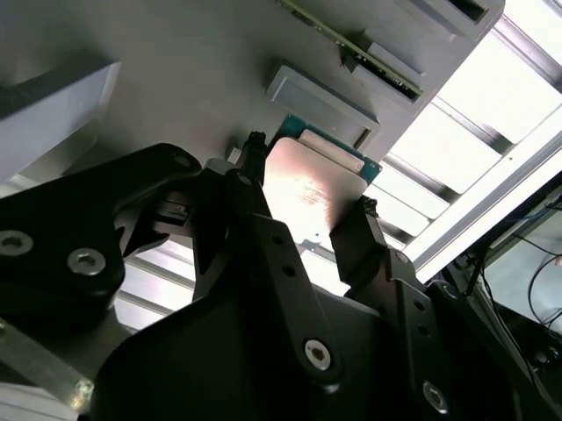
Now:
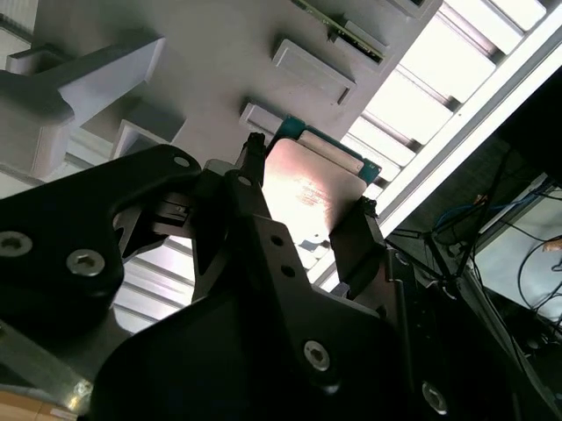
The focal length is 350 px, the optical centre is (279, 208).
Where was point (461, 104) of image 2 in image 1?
[513, 145]
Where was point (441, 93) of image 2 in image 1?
[485, 130]
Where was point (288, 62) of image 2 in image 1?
[287, 95]
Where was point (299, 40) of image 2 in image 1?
[302, 68]
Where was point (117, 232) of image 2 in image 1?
on the gripper
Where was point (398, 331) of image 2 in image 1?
on the gripper
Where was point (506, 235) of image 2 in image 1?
[517, 248]
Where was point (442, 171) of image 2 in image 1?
[481, 224]
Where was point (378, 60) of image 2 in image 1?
[413, 96]
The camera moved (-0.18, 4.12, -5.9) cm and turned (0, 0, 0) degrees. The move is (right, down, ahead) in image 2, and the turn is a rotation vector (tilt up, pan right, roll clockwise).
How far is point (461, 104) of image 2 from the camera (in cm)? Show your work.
Match in image 1: (513, 145)
Lens distortion: small
Corrected for the turn = (513, 145) rotated by (0, 0, 0) degrees = (513, 145)
Disparity in x = 513 - 461 = 52 px
Pixels from centre = 513 - 279 = 234 px
Depth = (focal length * move right - pixels from centre * move ahead) / disparity = (350 * (-0.18) - 234 * (-5.9)) / 52 = (-63 - (-1380.6)) / 52 = 1317.6 / 52 = 25.3 cm
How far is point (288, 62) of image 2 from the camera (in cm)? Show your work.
Match in image 1: (287, 95)
Lens distortion: small
Corrected for the turn = (287, 95) rotated by (0, 0, 0) degrees = (287, 95)
Disparity in y = 95 - 62 = 33 px
Pixels from centre = 95 - 208 = -113 px
Depth = (focal length * move down - pixels from centre * move ahead) / disparity = (350 * 4.12 - (-113) * (-5.9)) / 33 = (1442 - 666.7) / 33 = 775.3 / 33 = 23.5 cm
